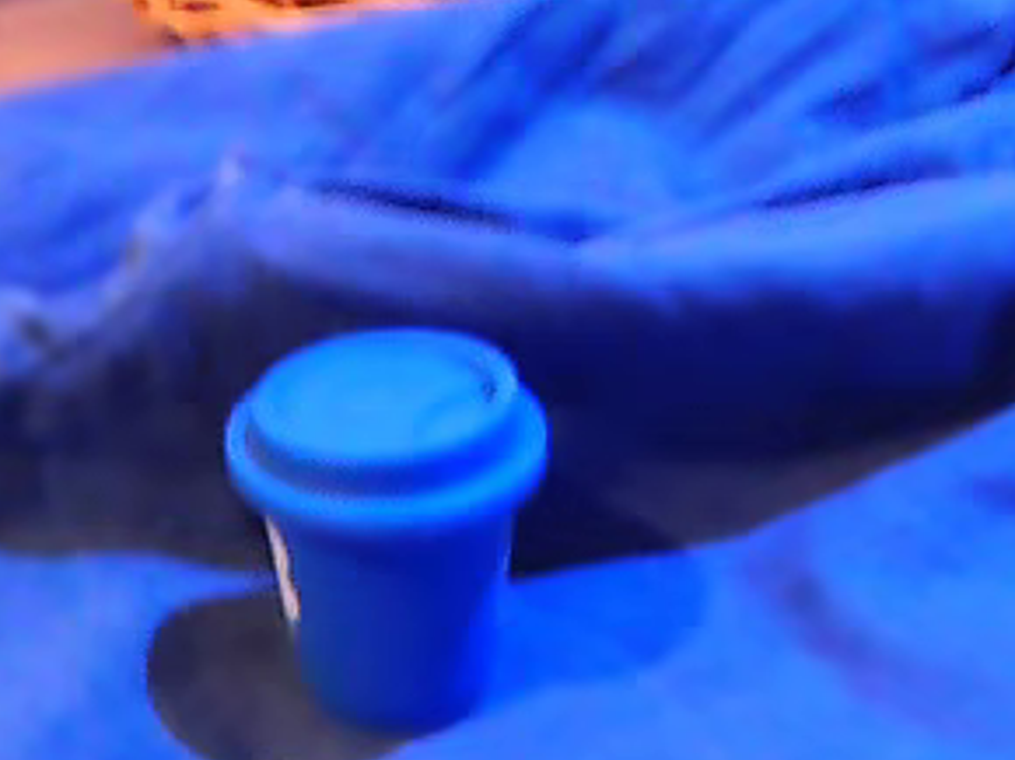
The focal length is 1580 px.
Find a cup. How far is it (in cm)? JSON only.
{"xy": [390, 450], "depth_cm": 16.9}
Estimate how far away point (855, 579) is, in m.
0.216
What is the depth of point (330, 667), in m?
0.188
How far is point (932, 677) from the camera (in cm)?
20.0
